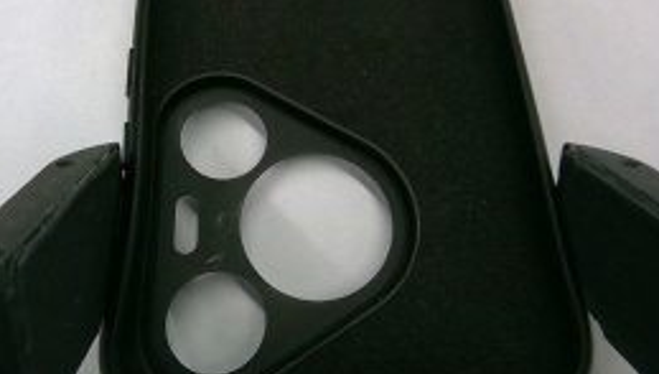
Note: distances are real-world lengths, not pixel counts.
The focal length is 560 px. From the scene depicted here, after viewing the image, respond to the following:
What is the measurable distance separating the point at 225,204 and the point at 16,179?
0.166 ft

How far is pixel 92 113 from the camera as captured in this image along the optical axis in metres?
0.117

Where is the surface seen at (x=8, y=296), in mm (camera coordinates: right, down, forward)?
(-34, 12, 57)

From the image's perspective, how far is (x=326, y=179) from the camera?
0.324 feet

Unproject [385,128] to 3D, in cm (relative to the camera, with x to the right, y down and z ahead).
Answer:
(1.0, -1.1, 10.2)

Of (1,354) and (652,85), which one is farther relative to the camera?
(652,85)

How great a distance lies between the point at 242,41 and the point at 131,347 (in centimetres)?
6.0

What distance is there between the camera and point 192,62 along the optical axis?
0.347ft

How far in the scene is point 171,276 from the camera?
92 millimetres

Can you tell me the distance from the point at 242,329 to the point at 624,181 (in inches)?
2.39

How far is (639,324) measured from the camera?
3.10 inches

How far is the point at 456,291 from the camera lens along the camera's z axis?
0.307ft

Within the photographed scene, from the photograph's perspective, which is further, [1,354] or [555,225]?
[555,225]

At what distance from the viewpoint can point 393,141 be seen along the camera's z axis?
101 millimetres

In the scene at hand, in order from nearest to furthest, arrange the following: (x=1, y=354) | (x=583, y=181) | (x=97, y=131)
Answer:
(x=1, y=354)
(x=583, y=181)
(x=97, y=131)

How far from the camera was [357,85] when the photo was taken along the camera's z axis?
10.5 cm

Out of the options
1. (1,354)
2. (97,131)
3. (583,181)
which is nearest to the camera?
(1,354)

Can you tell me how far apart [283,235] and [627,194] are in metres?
0.052

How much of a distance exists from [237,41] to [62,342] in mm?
64

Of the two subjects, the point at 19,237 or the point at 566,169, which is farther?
the point at 566,169

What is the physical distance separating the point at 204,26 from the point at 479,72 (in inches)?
2.18

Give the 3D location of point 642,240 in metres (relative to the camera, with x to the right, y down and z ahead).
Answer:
(0.041, 0.007, 0.076)

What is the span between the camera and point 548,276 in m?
0.095
